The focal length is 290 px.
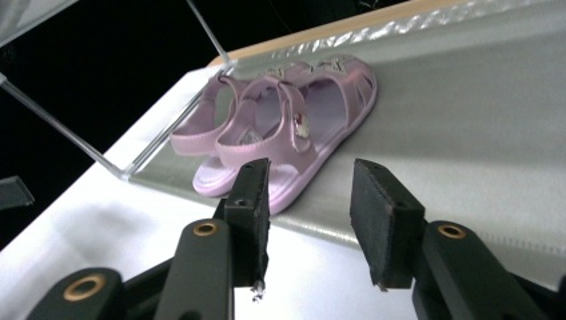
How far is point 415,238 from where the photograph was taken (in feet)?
0.234

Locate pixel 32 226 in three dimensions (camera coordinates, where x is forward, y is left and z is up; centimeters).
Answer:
(46.2, 40.1, -10.7)

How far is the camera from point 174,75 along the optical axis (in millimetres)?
1150

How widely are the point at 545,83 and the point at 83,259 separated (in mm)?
436

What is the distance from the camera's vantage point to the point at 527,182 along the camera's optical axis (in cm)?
14.7

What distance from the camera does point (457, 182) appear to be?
16.5 centimetres

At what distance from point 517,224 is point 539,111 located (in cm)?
7.9

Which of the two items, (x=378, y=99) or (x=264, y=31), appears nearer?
(x=378, y=99)

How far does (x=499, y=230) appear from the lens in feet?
0.456

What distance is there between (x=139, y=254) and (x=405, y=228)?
27.0 cm

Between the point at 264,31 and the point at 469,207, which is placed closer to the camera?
the point at 469,207

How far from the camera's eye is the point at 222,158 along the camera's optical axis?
0.198m

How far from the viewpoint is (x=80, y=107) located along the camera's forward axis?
3.125 ft

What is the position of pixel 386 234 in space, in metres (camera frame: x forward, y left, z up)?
(0.073, -0.026, -0.019)

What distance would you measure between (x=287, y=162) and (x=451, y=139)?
0.107 meters

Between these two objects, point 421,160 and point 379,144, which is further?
point 379,144

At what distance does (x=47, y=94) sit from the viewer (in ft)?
2.917

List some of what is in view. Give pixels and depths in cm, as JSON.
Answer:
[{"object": "sandals", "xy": [280, 134], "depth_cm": 18.3}]
